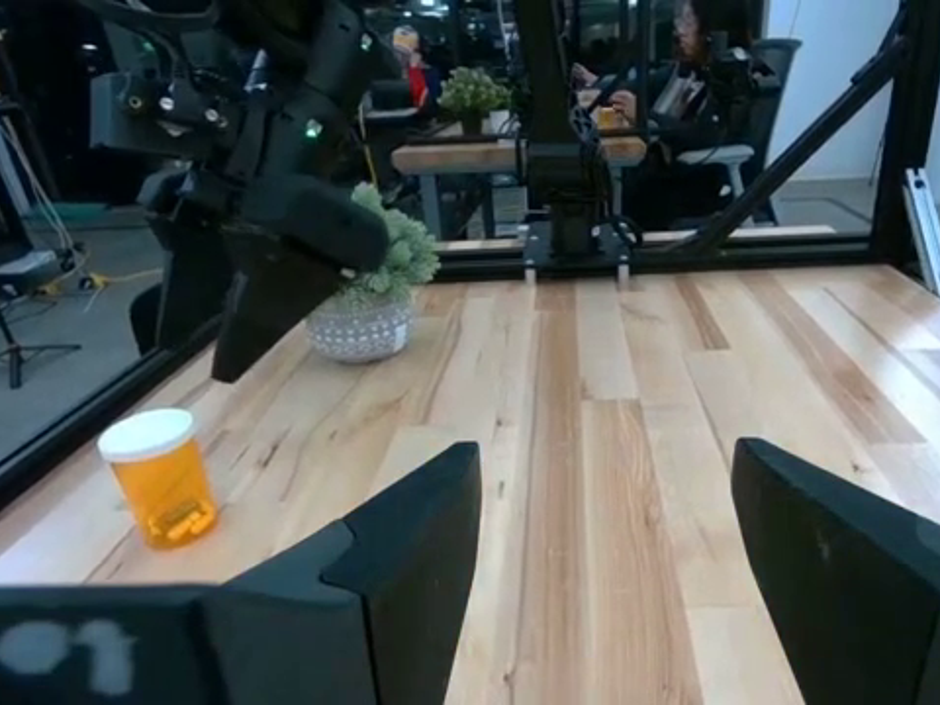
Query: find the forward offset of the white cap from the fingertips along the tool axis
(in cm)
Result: 20.7 cm
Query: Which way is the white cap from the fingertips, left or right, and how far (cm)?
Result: 22.7 cm to the left
